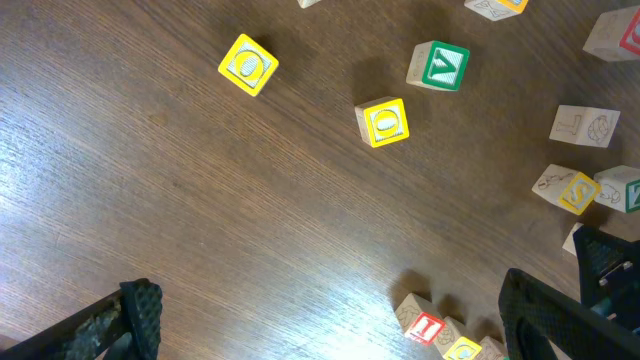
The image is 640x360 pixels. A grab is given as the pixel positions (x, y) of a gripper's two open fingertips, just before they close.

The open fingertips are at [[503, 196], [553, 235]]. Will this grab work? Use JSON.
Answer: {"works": false, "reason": "misses"}

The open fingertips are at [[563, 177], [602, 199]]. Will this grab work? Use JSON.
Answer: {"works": false, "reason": "finger_hits_object"}

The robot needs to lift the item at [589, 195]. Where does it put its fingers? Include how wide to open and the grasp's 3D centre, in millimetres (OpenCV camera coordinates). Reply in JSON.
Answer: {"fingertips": [[522, 201], [589, 171]], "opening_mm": 69, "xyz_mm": [220, 6, 301]}

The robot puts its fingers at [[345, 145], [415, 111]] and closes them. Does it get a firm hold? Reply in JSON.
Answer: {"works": true}

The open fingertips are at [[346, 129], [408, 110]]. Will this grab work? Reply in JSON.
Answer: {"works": true}

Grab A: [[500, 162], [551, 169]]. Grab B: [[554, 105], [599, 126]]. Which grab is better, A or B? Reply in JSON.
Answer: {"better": "B", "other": "misses"}

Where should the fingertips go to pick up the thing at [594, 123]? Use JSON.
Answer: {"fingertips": [[561, 151], [580, 95]]}

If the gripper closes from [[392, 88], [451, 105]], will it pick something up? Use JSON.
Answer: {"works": false, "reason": "blocked"}

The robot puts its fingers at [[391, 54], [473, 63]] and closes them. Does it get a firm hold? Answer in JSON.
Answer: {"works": true}

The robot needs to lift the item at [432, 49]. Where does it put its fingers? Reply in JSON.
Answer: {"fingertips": [[426, 101], [433, 33]]}

